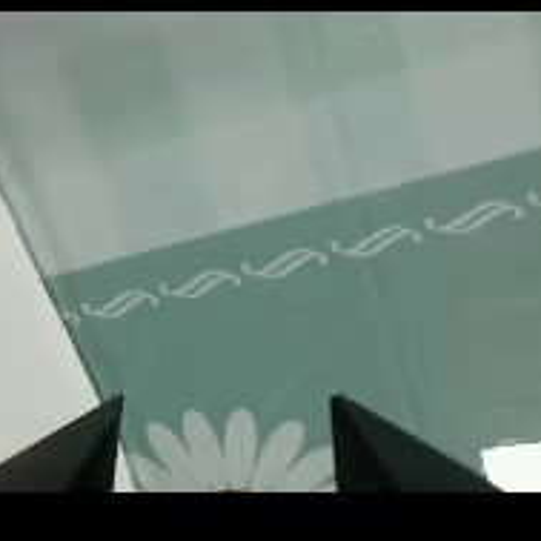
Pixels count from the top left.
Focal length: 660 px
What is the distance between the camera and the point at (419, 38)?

about 0.241 metres

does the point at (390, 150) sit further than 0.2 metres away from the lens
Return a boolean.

true

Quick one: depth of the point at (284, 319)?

about 0.281 metres

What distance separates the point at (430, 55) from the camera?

about 0.242 metres

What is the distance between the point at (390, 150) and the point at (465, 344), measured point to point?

about 0.087 metres

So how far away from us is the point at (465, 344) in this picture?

about 0.277 metres

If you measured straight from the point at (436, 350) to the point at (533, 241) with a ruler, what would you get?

about 0.058 metres

